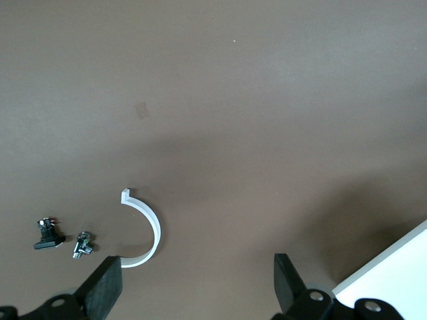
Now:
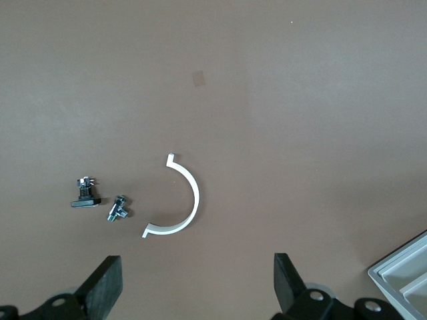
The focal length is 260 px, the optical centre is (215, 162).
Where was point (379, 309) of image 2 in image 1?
on the gripper
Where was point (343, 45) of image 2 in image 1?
[293, 60]
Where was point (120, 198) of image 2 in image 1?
[82, 236]
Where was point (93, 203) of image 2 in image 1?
[55, 243]
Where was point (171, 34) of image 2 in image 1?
[107, 66]
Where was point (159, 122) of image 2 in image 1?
[109, 158]
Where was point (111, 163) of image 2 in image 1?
[68, 202]
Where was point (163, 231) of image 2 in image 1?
[129, 264]
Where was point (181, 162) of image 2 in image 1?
[138, 195]
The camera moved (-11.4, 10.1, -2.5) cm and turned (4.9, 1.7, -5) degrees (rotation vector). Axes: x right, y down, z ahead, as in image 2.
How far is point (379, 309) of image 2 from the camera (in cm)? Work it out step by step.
Same point in image 1: it moves with the camera, so can't triangulate
Estimated depth ≈ 9.2 cm
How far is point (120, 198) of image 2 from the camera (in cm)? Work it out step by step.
Same point in image 1: (82, 236)
Lens distortion: small
Corrected for the turn = (82, 236) rotated by (-4.9, -1.7, 5) degrees = (61, 249)
Disparity in x = 61 − 120 = -59 px
Pixels from centre = 61 − 215 = -154 px
Depth = (focal length × move right − pixels from centre × move ahead) ÷ disparity = (260 × (-11.4) − (-154) × (-2.5)) ÷ (-59) = (-2964 − 385) ÷ (-59) = -3349 ÷ (-59) = 56.8 cm
